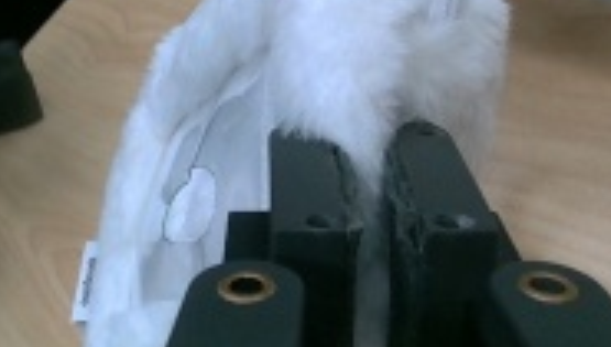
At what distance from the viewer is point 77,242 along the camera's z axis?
322 mm

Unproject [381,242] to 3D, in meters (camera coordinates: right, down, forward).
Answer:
(0.009, 0.009, 0.090)

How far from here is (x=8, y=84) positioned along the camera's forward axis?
303 mm

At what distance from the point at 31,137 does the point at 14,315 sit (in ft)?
0.377

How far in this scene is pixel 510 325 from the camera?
0.068 metres

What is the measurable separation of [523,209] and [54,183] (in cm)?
23.4

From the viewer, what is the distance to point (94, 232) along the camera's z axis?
321 mm

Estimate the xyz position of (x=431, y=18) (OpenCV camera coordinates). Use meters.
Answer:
(0.019, -0.024, 0.109)

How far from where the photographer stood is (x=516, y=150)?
236mm

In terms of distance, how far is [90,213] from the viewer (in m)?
0.329

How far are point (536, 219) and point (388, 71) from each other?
136mm

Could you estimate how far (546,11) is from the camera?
0.262 metres

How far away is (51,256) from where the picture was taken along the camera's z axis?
1.071 feet

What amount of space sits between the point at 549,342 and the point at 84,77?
0.373 m

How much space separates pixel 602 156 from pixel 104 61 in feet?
0.913

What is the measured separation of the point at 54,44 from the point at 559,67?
313 mm

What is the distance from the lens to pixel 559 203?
21.9 cm

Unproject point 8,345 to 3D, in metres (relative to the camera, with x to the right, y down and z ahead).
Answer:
(-0.126, 0.073, 0.307)
